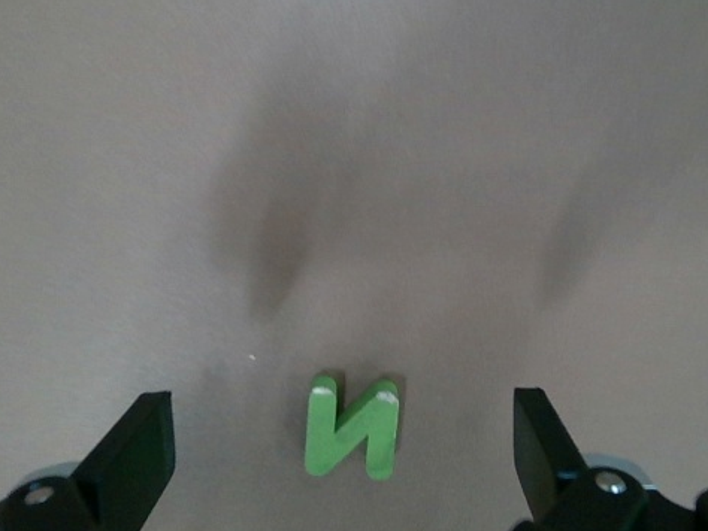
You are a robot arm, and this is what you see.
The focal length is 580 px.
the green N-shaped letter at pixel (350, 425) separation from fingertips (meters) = 0.03
